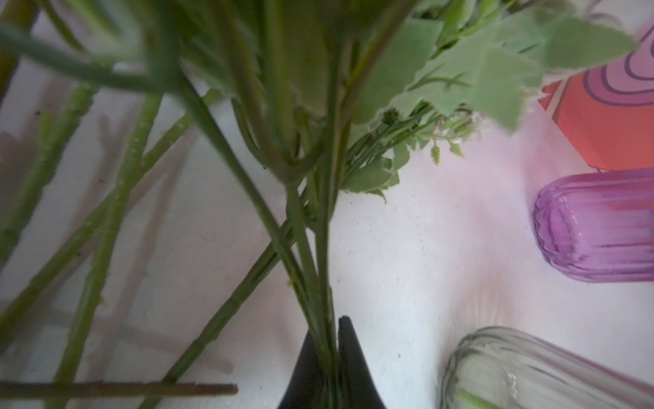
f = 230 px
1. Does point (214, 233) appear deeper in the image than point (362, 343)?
nope
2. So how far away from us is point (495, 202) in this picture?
about 22.6cm
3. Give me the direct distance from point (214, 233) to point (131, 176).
about 4.0cm
